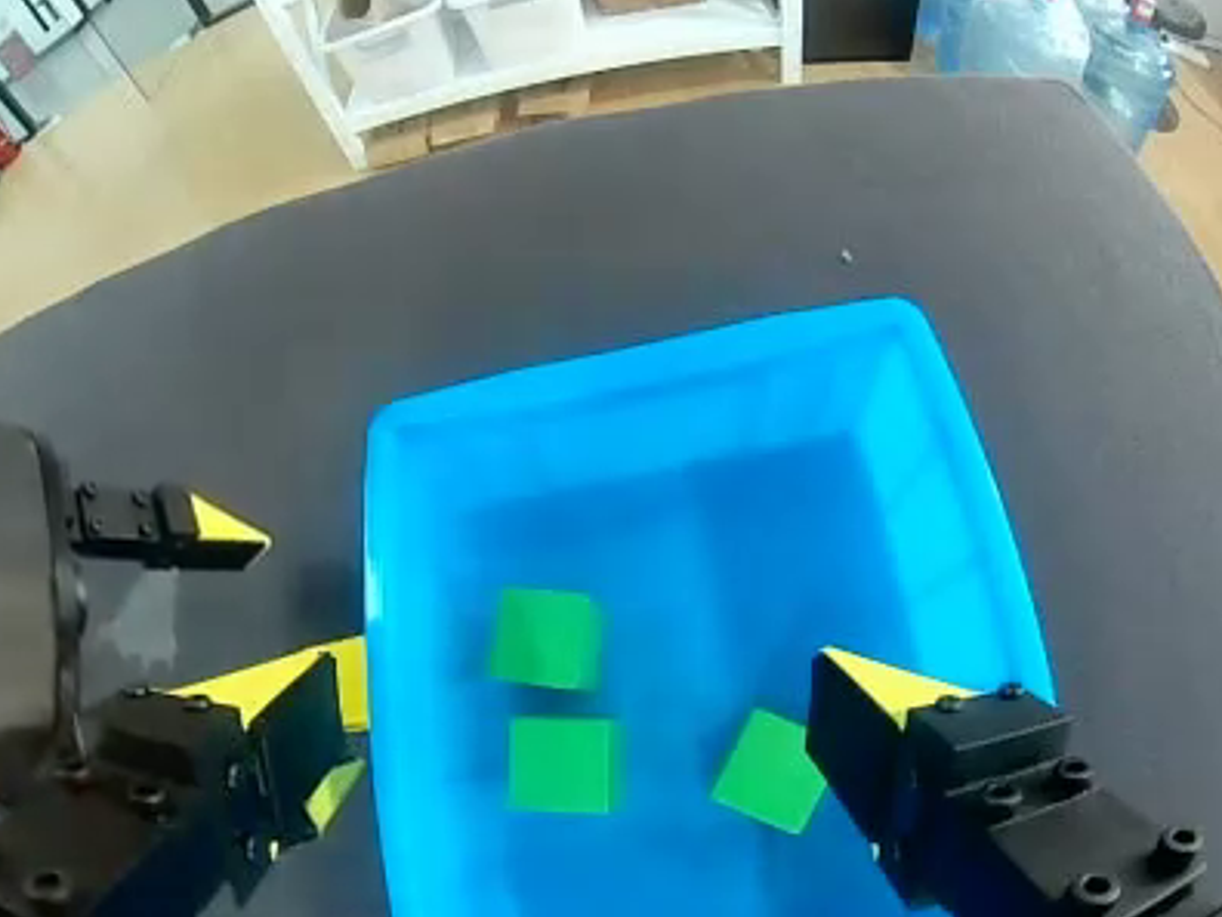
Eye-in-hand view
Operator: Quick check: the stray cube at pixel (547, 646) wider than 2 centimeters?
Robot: yes
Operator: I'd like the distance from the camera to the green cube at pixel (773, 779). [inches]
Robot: 6.2 inches
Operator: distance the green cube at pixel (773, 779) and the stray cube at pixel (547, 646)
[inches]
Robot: 3.0 inches
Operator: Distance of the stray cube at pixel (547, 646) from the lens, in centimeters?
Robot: 18.9 centimeters
